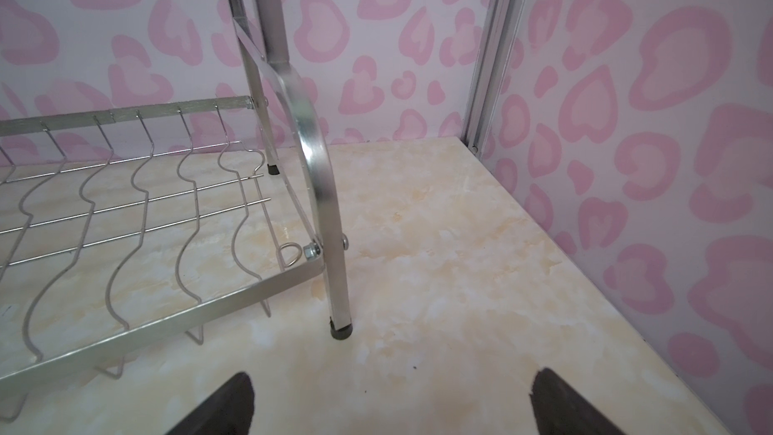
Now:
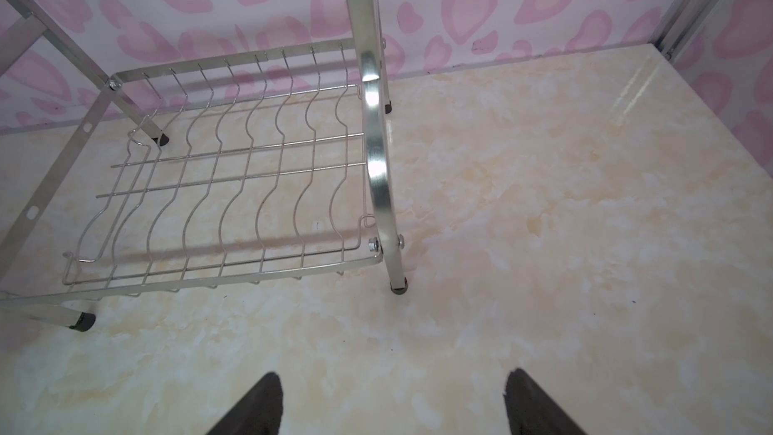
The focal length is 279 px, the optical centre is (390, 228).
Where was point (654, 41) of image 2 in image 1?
[461, 137]
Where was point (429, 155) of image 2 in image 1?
[222, 220]
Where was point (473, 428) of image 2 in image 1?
out of view
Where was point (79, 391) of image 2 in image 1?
out of view
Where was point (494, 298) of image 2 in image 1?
hidden
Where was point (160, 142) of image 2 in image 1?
out of view
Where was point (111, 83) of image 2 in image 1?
out of view
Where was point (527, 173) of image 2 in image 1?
hidden
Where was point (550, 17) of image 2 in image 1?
[370, 111]
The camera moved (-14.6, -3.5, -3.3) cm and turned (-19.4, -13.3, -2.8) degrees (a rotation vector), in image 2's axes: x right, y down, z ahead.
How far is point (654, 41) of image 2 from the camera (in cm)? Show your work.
Same point in image 1: (461, 137)
Lens distortion: small, but non-square pixels can throw off triangulation
Depth by eye ≈ 41.2 cm
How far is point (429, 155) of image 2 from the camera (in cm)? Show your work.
Same point in image 1: (222, 220)
Lens distortion: small
Without the rotation = (222, 220) rotated by (19.4, 13.3, 2.8) degrees = (296, 120)
Disparity in x = 296 − 429 = -133 px
Pixels from centre = 296 − 390 = -94 px
Depth = (focal length × move right − pixels from centre × move ahead) / disparity = (279 × (-14.6) − (-94) × (-3.3)) / (-133) = (-4073.4 − 310.2) / (-133) = -4383.6 / (-133) = 33.0 cm
